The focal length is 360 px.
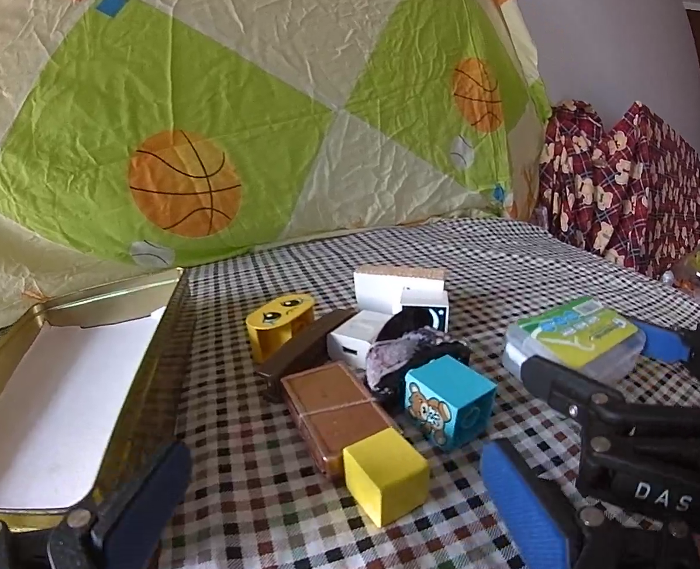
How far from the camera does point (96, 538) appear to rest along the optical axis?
4.8 centimetres

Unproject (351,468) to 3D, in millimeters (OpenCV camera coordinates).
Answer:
(1, 76, 134)

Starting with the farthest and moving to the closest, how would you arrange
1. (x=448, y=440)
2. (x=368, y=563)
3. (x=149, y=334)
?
(x=149, y=334) > (x=448, y=440) > (x=368, y=563)

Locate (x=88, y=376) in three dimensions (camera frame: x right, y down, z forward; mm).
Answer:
(-213, 67, 227)

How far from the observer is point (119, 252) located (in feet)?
1.42

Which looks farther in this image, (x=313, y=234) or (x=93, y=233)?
(x=313, y=234)

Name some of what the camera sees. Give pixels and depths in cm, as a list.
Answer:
- yellow block (386,475): 11.9 cm

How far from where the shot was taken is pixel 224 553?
0.353 ft

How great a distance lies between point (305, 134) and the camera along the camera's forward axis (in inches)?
19.38

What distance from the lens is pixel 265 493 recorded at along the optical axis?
142mm

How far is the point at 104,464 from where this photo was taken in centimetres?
9.6

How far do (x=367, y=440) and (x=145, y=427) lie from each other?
10.7 cm

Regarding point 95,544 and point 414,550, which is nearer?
point 95,544

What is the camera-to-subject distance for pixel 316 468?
0.518ft

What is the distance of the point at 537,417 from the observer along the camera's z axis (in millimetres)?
179

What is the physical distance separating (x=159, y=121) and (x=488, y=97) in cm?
57.8

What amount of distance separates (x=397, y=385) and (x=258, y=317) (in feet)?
0.38

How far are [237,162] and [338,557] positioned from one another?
471 mm
